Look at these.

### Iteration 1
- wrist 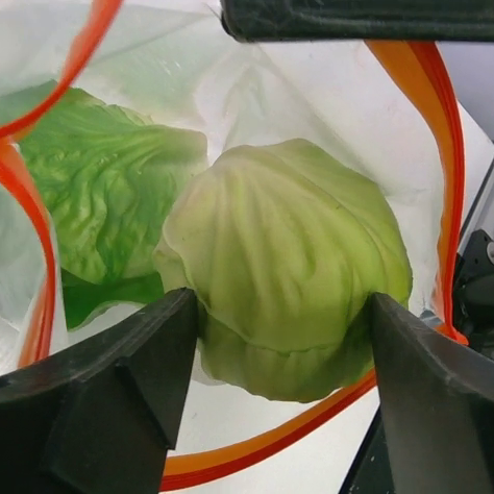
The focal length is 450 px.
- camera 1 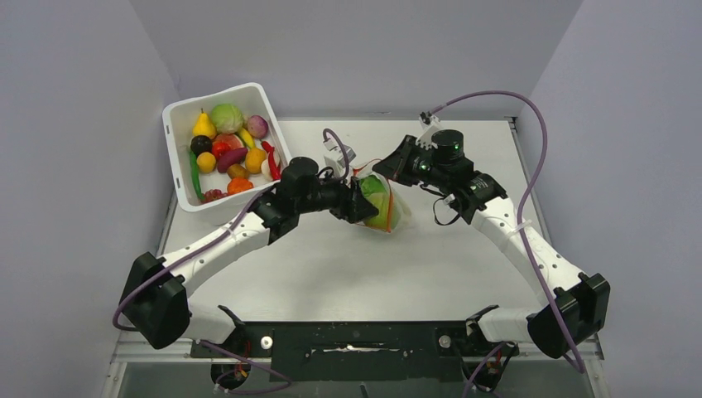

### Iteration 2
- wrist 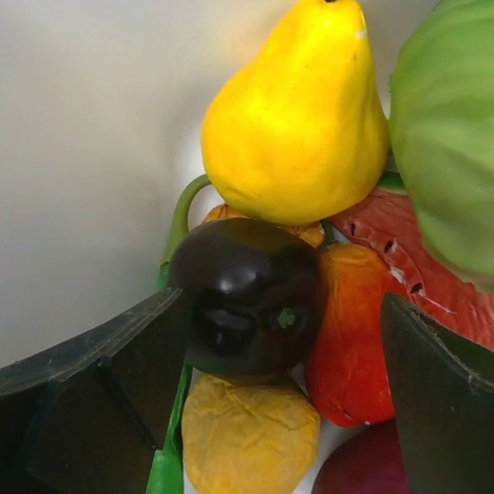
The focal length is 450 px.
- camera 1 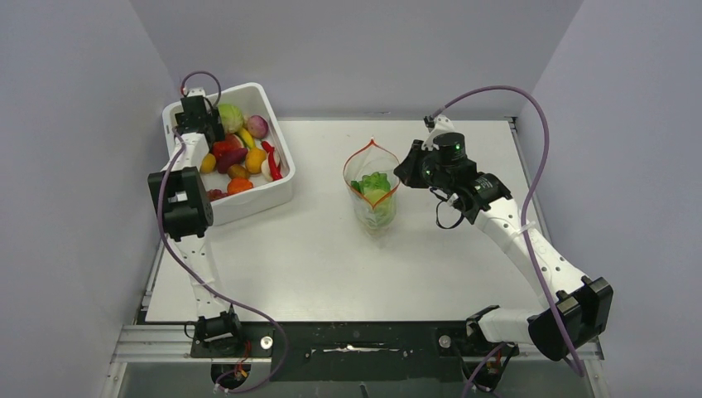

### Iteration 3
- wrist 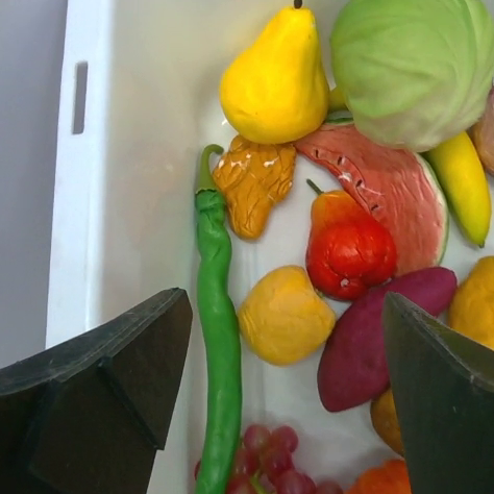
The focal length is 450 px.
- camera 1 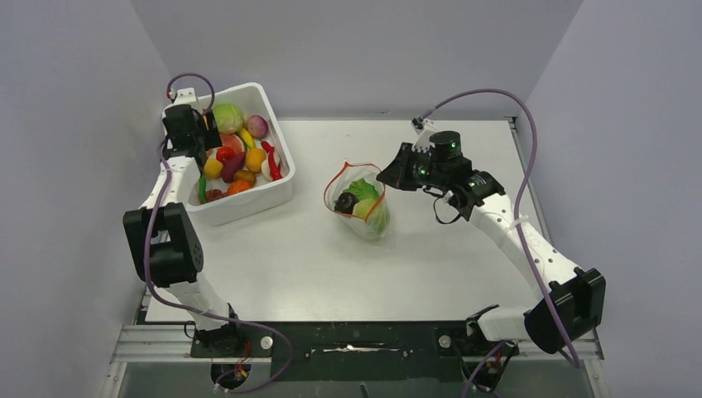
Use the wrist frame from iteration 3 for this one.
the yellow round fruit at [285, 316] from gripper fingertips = 12.7cm
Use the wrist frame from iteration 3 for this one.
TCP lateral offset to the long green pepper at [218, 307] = left 4.6cm
